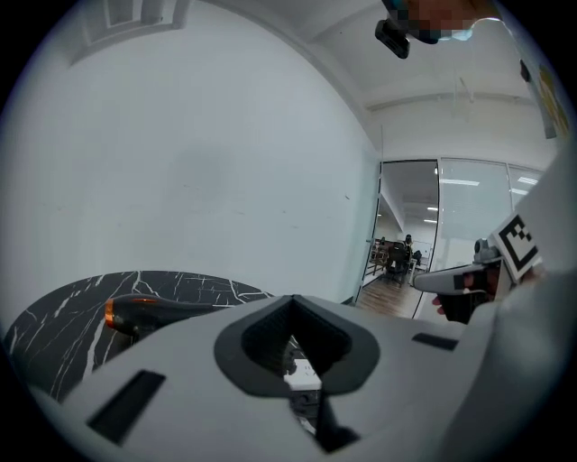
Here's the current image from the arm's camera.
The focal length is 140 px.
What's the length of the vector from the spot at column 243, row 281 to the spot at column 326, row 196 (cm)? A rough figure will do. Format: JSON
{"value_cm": 85}
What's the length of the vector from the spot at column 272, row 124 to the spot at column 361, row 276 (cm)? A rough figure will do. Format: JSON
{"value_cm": 210}
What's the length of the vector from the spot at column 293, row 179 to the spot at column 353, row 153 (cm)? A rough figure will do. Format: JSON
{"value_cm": 94}
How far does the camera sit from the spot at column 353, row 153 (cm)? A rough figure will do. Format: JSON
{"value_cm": 125}
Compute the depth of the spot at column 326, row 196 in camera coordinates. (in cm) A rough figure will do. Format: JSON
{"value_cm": 104}
